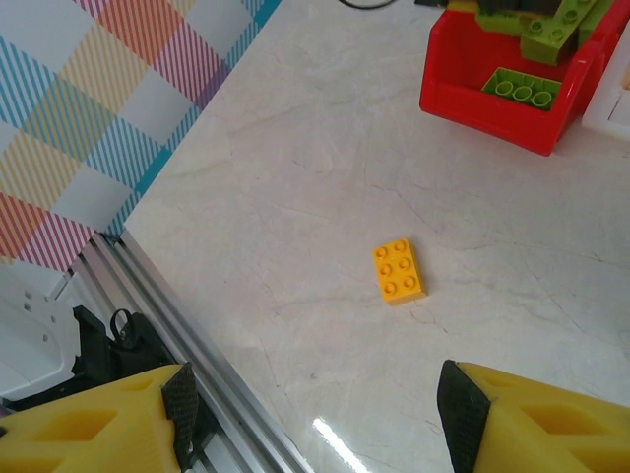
Between the point at (458,212) and the point at (96,148), the greater distance from the camera belongs to the point at (96,148).
Relative to the camera, the desk seen at (295,148) sits at a depth of 45.4 centimeters.
The z-distance from the camera to the lone orange-yellow brick seen at (399,271) is 31.3 centimeters.
The lone orange-yellow brick seen at (399,271) lies at a distance from the desk seen at (295,148) of about 21.3 centimeters.
Out of the point at (284,59) and the point at (576,316), closest to the camera is the point at (576,316).
